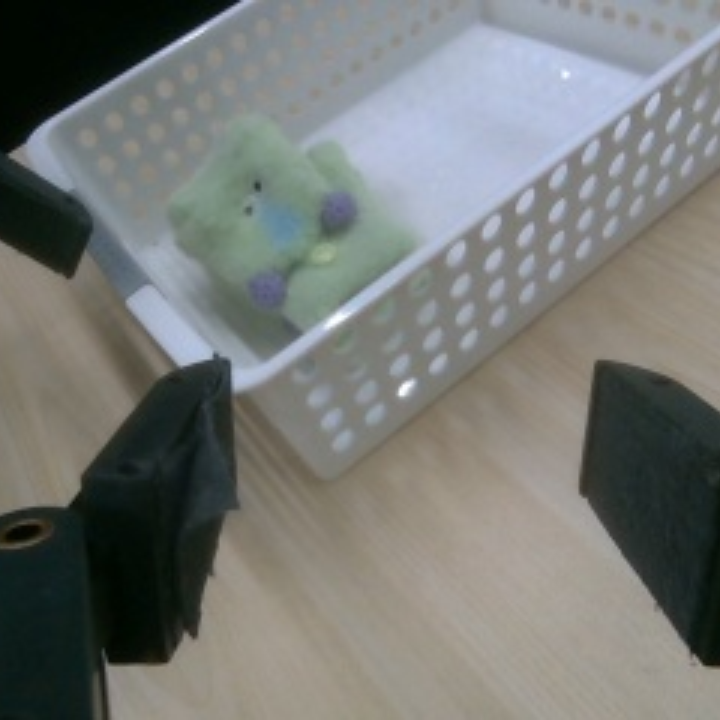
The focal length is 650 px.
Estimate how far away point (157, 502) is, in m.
0.068
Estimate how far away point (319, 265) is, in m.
0.263
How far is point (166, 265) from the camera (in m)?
0.345
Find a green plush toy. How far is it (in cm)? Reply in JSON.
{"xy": [277, 217], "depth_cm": 27.1}
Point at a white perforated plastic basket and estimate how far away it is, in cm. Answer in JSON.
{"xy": [535, 118], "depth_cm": 33.2}
